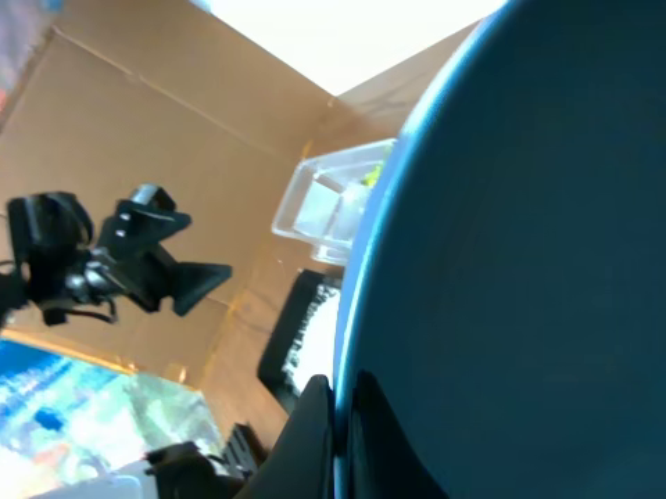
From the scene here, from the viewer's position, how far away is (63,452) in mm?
990

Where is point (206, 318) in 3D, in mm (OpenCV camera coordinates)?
(-307, 166, 1092)

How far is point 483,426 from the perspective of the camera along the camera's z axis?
127mm

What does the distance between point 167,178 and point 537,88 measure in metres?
1.01

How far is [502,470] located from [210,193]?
1.01 metres

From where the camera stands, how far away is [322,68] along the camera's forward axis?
105.7cm

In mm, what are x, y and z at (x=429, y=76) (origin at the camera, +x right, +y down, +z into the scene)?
(160, -286, 742)

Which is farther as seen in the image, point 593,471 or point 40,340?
point 40,340

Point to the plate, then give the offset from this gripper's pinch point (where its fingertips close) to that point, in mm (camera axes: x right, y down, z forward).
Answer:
(588, 250), offset (74, -34, 34)

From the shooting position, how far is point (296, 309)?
2.401 feet

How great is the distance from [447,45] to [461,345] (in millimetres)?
732

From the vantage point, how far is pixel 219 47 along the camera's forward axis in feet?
3.42

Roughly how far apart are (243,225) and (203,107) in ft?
0.95

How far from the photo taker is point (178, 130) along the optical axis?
1.02 m

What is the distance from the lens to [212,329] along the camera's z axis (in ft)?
3.61

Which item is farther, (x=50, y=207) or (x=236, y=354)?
(x=236, y=354)

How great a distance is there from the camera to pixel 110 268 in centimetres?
42.7

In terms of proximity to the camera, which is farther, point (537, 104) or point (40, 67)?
point (40, 67)
